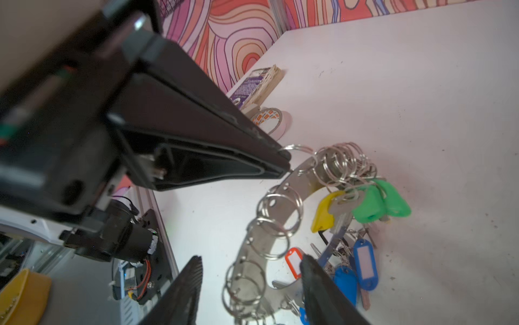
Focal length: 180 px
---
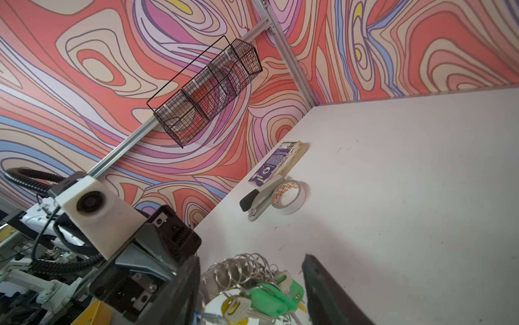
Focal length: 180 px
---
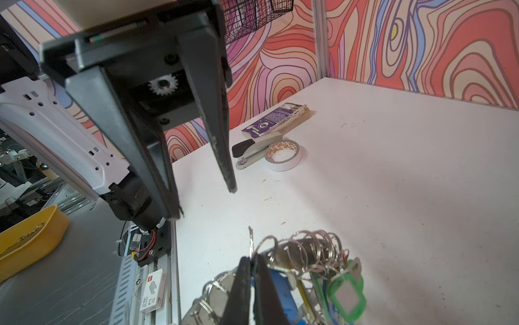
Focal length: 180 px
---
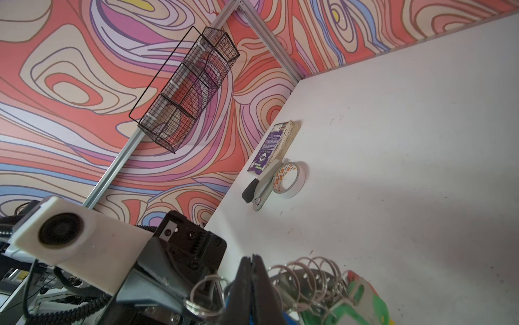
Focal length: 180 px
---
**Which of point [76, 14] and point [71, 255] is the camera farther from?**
point [76, 14]

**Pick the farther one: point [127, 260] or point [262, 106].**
point [262, 106]

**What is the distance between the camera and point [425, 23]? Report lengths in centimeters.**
40.6 centimetres

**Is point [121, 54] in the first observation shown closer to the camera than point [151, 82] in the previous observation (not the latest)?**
yes

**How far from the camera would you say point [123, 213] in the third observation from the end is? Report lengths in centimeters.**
19.8 centimetres

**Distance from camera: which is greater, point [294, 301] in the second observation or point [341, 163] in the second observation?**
point [341, 163] in the second observation

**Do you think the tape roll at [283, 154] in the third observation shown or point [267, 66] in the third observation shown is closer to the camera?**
the tape roll at [283, 154] in the third observation shown

